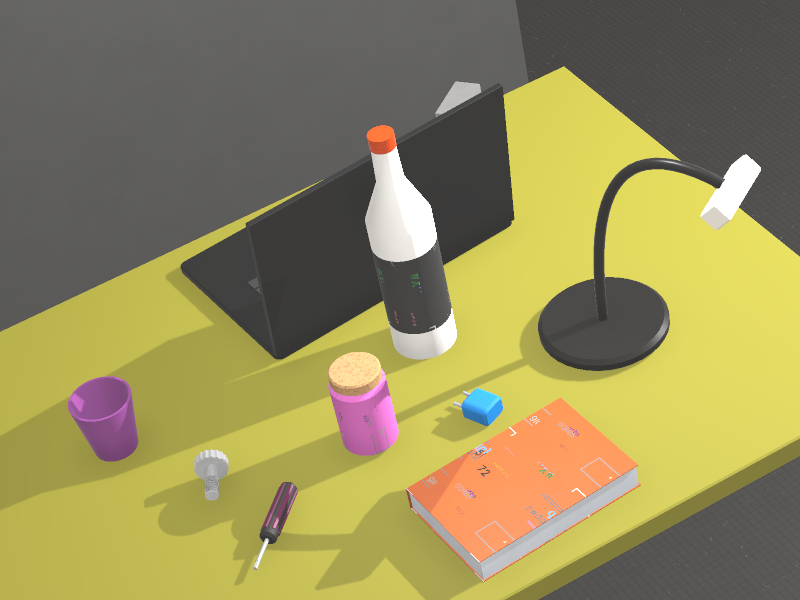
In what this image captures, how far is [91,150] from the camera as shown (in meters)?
2.729

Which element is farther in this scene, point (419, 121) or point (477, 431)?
point (419, 121)

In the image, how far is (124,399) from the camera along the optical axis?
7.951ft

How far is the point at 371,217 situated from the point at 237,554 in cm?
40.1

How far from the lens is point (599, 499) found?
2.227 m

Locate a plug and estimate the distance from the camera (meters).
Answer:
(481, 406), 2.349 meters

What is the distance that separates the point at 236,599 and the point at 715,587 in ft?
4.188

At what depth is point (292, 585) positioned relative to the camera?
7.312 feet

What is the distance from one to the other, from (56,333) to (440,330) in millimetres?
503

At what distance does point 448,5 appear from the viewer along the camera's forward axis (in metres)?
2.889

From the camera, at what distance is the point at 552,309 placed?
2462 millimetres

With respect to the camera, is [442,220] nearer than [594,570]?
Yes

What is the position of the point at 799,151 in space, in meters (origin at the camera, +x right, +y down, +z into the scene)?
(0.775, -0.288, 4.096)

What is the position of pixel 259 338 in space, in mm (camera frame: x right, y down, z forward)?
(-168, 46, 2523)

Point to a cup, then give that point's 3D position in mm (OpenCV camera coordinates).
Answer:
[106,417], at (-329, 132, 2366)

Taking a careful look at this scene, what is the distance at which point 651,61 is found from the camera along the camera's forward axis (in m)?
4.407

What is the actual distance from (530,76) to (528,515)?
234.7cm

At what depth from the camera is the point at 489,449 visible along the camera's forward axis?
7.504 ft

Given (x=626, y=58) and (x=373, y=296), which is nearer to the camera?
(x=373, y=296)
